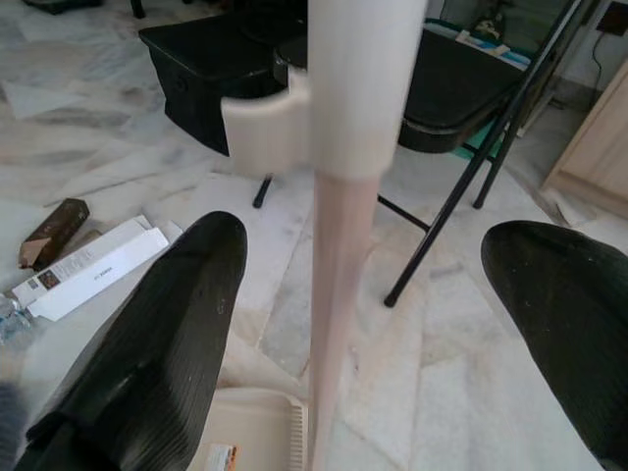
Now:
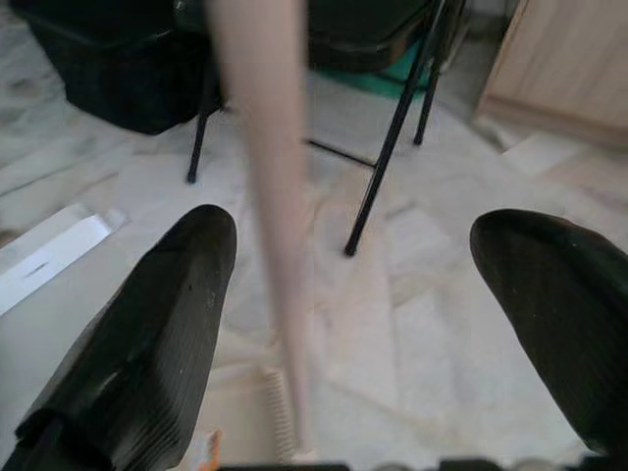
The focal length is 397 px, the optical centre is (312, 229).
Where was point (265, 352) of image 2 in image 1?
[293, 382]
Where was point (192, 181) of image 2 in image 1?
[258, 205]
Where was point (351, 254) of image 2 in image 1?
[391, 305]
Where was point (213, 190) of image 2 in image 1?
[274, 217]
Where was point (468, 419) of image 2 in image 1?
out of view
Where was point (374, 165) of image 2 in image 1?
[429, 225]
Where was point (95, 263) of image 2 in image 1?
hidden
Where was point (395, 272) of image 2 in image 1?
[430, 331]
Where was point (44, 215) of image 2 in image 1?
[128, 214]
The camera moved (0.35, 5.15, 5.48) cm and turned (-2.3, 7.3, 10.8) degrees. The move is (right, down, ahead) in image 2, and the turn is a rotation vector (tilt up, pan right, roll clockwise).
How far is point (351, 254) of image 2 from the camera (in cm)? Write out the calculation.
Same point in image 1: (391, 305)
Lens distortion: small
Without the rotation = (391, 305) rotated by (2.3, -7.3, -10.8) degrees = (350, 276)
Disparity in y = 276 - 254 = 22 px
Pixels from centre = 276 - 229 = 47 px
Depth = (focal length * move down - pixels from centre * move ahead) / disparity = (397 * 5.15 - 47 * 5.48) / 22 = (2044.55 - 257.56) / 22 = 1786.99 / 22 = 81.2 cm
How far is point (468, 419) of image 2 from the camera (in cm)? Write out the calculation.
Same point in image 1: out of view, so can't triangulate
Estimated depth ~ 63.4 cm
